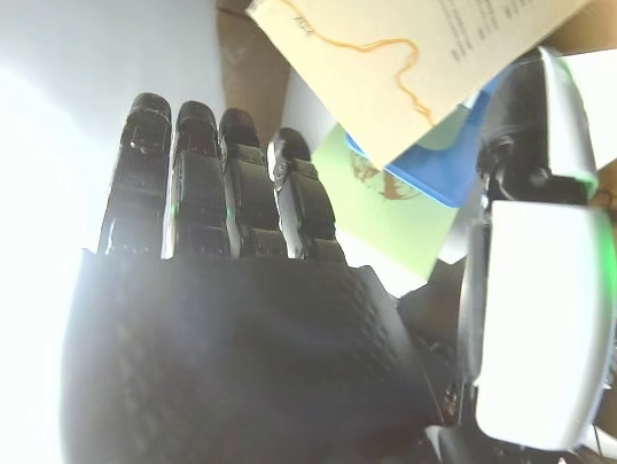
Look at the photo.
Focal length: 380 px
Comparing point (413,246) and point (99,64), the more distant object is point (413,246).
In this image, the depth of point (6,47) is roughly 23.7 centimetres.
The Euclidean distance from point (406,238) to point (232,33) measures 28.1 centimetres.
The range from the camera to point (406,238) is 37.5 centimetres.
As far as I can tell, point (232,25) is 40.1 centimetres from the camera.
The camera is separated from point (419,240) by 37.7 centimetres.
